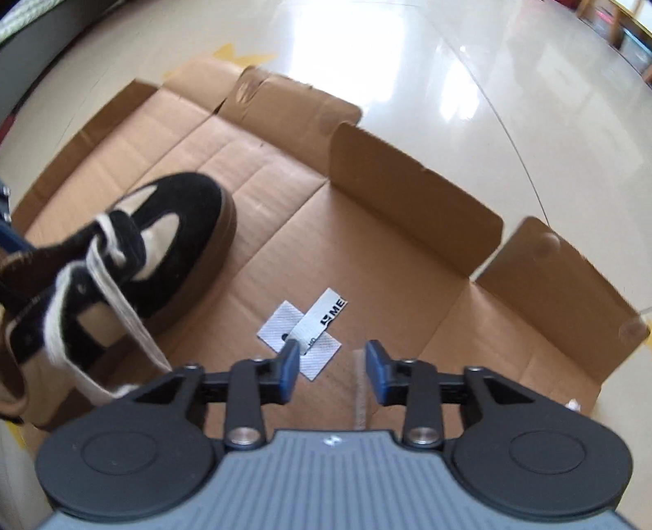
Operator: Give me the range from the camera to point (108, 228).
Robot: about 14.8 centimeters
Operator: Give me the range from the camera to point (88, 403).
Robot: about 15.3 centimeters
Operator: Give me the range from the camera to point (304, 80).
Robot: about 29.4 centimeters
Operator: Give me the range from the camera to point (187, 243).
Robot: about 16.7 centimeters
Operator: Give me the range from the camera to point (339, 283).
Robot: about 19.6 centimeters
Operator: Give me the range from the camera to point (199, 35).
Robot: about 38.6 centimeters
